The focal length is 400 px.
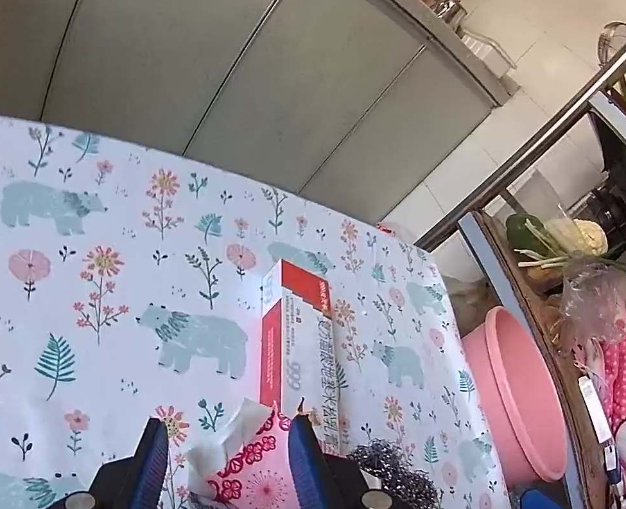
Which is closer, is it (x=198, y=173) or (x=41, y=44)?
(x=198, y=173)

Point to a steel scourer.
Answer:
(399, 466)

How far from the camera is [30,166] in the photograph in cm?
19.4

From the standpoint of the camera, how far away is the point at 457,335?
1.296 ft

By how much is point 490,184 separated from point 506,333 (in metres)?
0.35

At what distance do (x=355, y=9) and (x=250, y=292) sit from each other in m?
0.87

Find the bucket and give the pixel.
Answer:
(515, 400)

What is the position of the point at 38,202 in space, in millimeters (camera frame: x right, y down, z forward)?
(-154, -37, 187)

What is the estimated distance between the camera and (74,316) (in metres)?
0.16

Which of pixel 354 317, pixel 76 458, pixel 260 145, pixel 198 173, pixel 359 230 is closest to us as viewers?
pixel 76 458

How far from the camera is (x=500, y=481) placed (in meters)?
0.30

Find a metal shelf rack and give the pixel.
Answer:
[554, 157]

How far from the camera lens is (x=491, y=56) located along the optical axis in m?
0.99

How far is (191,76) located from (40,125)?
0.74 meters

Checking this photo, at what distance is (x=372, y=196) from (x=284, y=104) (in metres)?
0.50

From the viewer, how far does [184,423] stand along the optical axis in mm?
166

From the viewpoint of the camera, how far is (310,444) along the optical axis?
9.8cm

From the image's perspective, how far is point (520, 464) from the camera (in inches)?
13.06

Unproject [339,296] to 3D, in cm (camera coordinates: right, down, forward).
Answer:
(2.1, 3.3, 31.2)

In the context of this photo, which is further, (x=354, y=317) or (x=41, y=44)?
(x=41, y=44)

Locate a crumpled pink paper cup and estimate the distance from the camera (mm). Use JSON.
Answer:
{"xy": [256, 475], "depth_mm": 133}
